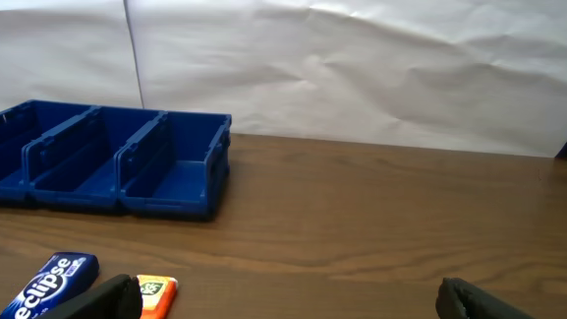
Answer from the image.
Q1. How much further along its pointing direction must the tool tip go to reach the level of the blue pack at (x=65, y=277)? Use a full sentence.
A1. Ignoring sideways offset, the blue pack at (x=65, y=277) is ahead of the fingertips along the gripper's pointing direction by 4.7 in.

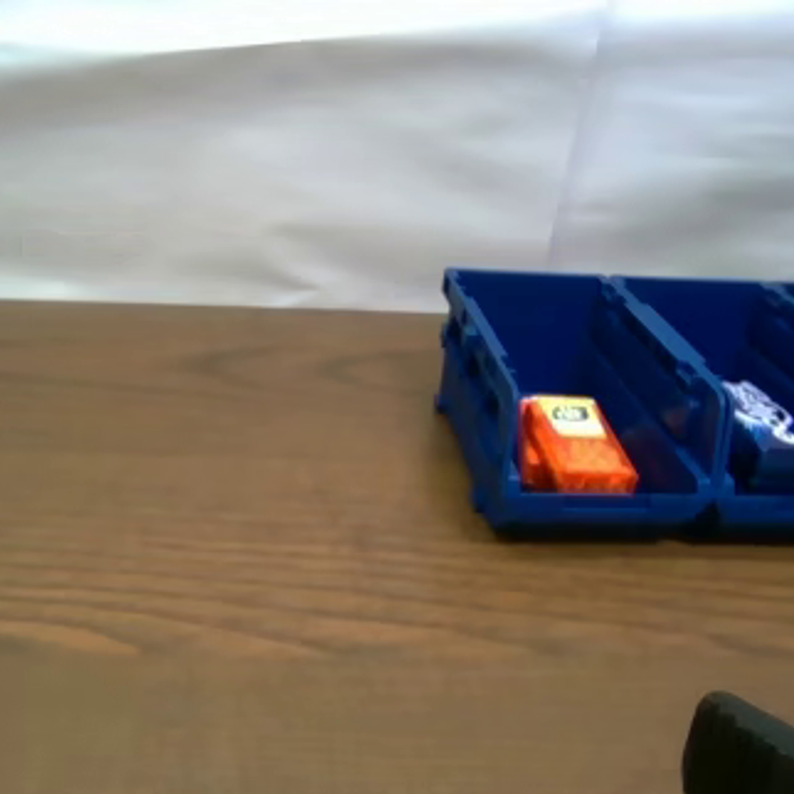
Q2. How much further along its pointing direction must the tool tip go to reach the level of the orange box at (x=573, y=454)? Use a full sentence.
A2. Ignoring sideways offset, the orange box at (x=573, y=454) is ahead of the fingertips along the gripper's pointing direction by 10.6 in.

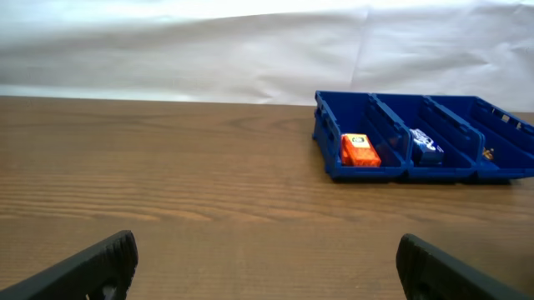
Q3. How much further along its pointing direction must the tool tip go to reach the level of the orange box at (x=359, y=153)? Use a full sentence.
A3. Ignoring sideways offset, the orange box at (x=359, y=153) is ahead of the fingertips along the gripper's pointing direction by 10.6 in.

